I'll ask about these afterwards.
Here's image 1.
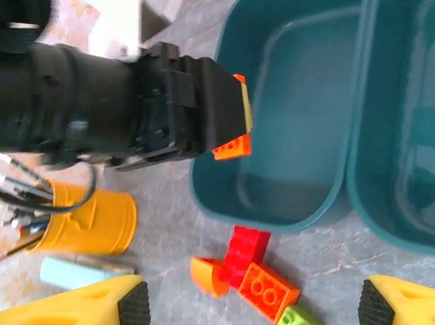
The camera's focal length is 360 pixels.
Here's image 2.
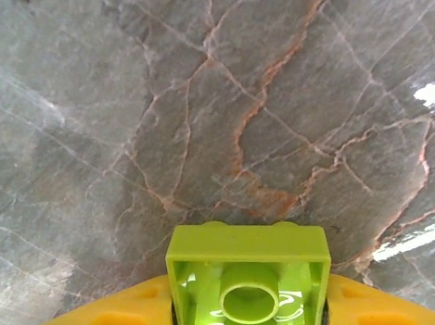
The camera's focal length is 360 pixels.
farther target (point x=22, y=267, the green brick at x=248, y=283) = point x=22, y=267
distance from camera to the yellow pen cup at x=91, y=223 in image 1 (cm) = 46.7
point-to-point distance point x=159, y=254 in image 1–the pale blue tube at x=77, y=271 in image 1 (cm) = 11.1
